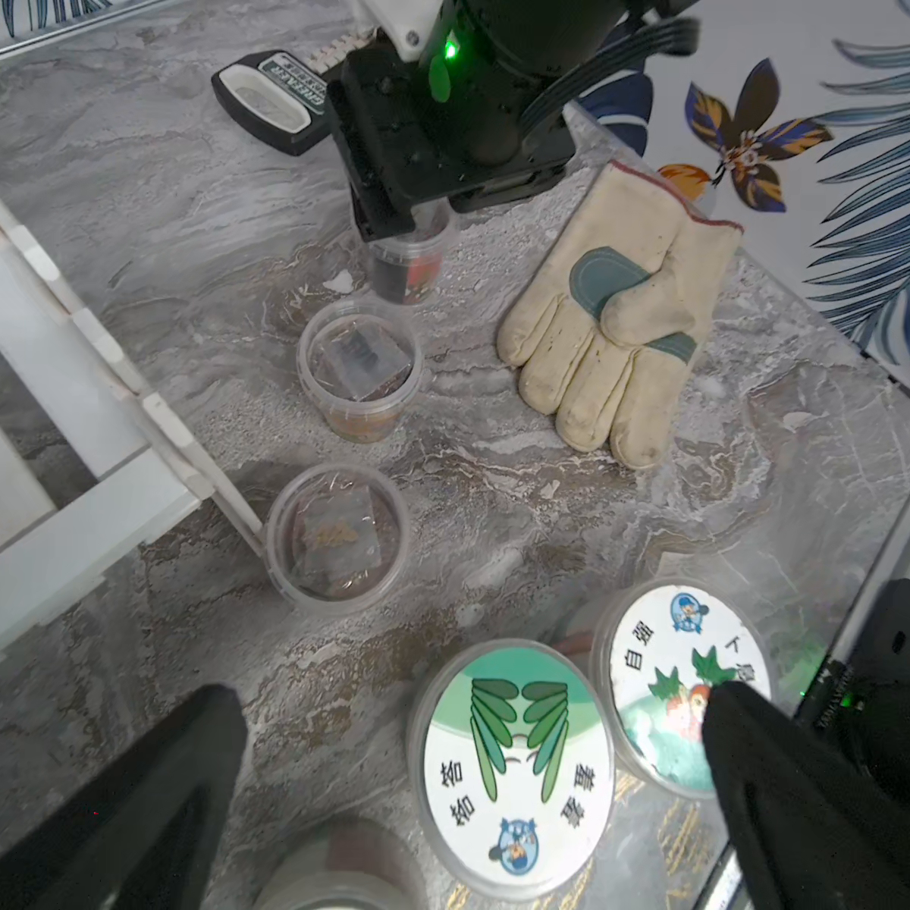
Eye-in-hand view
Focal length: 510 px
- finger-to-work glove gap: 316 mm
